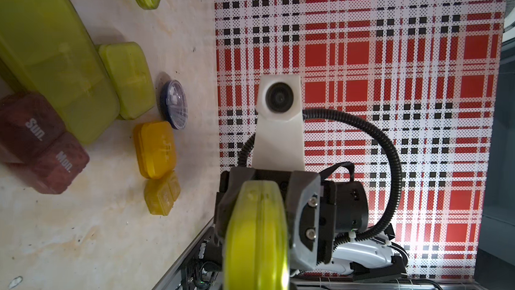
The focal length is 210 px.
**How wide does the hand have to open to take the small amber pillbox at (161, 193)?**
Around 57 millimetres.

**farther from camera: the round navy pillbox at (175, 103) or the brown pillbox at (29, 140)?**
The round navy pillbox.

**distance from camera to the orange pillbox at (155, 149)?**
Around 277 millimetres.

